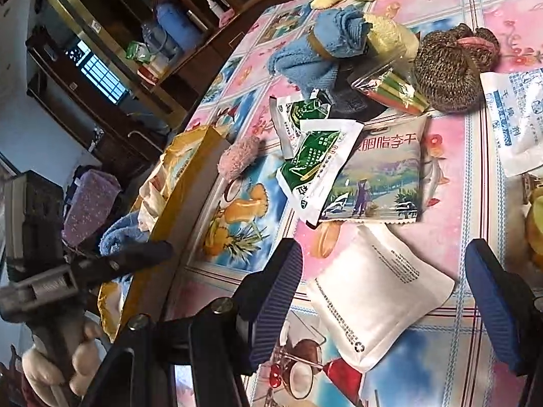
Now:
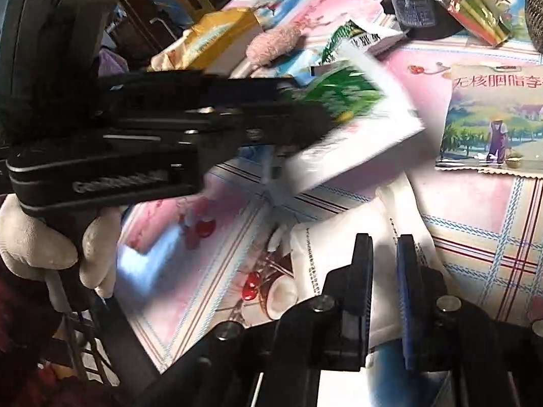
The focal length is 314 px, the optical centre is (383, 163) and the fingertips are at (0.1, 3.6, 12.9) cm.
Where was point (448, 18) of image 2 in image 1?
[372, 100]
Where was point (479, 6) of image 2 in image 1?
[395, 81]
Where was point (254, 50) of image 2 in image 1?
[223, 168]
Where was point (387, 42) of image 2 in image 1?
[330, 136]
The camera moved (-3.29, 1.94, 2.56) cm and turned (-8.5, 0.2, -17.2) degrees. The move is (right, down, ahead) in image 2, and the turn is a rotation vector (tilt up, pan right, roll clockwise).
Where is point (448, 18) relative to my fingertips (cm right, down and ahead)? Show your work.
In image 1: (372, 100)
Lens distortion: too large to triangulate
Depth ~ 21.5 cm
Right of the camera ~ 4.9 cm
Down from the camera ~ -10.9 cm
Offset = (right, down, depth) - fingertips = (4.9, -10.9, 21.5) - (0.1, 3.6, 12.9) = (4.8, -14.5, 8.6) cm
Is that point where the fingertips would close? no
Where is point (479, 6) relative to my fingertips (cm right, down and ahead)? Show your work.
In image 1: (395, 81)
Lens distortion: too large to triangulate
Depth ~ 19.3 cm
Right of the camera ~ 6.7 cm
Down from the camera ~ -11.0 cm
Offset = (right, down, depth) - fingertips = (6.7, -11.0, 19.3) - (0.1, 3.6, 12.9) = (6.6, -14.6, 6.4) cm
Is that point where the fingertips would close? no
